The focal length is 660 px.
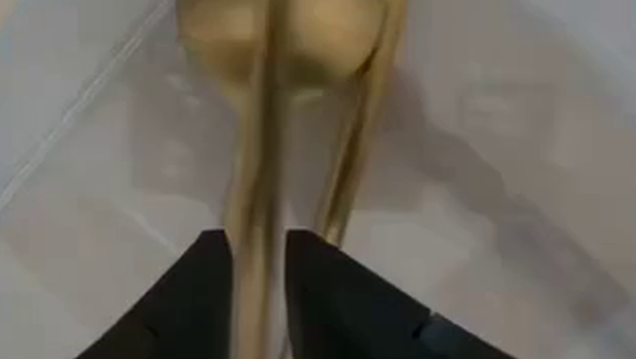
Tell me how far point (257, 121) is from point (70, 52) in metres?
0.047

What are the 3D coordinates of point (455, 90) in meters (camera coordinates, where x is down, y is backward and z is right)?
(-0.019, -0.143, 0.028)

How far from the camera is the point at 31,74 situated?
142 mm

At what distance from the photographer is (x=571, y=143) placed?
14.7 centimetres

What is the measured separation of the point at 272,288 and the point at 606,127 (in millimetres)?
77

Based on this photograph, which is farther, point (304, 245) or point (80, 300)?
point (80, 300)

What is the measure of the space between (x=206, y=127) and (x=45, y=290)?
5.9 centimetres

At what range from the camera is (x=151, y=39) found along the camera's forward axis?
0.460 feet

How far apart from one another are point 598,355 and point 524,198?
41mm

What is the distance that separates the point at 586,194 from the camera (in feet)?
0.492

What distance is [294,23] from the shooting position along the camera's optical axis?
0.122 m

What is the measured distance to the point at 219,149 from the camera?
147mm

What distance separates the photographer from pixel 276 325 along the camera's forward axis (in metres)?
0.154

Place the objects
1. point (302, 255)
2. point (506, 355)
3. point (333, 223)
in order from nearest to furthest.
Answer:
1. point (506, 355)
2. point (302, 255)
3. point (333, 223)

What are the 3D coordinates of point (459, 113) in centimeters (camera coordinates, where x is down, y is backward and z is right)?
(-1.4, -14.5, 2.9)

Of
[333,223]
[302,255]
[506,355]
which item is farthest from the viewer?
[333,223]

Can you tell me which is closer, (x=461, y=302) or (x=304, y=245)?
(x=304, y=245)

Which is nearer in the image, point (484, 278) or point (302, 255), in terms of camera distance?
point (302, 255)

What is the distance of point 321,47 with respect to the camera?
12.4cm

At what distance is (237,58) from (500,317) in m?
0.084

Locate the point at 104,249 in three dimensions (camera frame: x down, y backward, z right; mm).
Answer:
(17, -154, -51)

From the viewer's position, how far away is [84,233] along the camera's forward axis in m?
0.153
